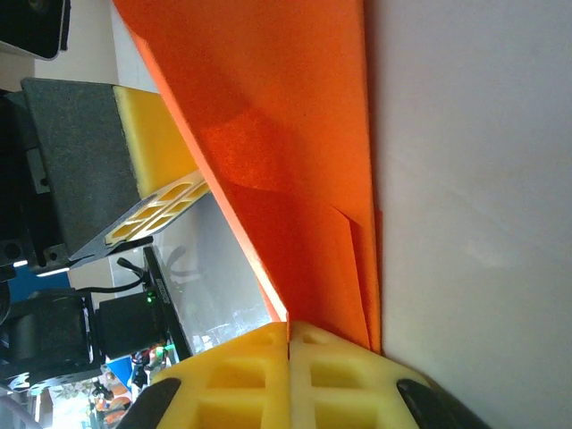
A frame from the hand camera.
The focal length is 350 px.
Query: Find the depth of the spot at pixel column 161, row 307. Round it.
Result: About 37 cm
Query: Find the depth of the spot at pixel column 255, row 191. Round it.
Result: About 8 cm
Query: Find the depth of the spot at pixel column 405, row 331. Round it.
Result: About 7 cm
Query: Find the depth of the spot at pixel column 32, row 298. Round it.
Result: About 33 cm
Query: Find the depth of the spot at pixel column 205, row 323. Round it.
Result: About 24 cm
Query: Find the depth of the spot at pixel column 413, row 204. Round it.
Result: About 6 cm
